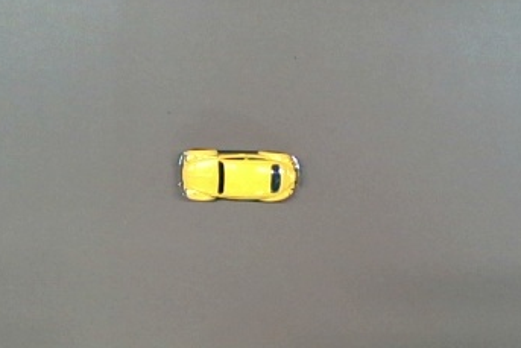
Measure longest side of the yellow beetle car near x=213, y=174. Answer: About 0.110 meters, I think.
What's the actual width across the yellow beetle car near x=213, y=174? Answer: 0.045 meters wide.
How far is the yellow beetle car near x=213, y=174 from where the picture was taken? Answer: 0.543 meters, roughly.
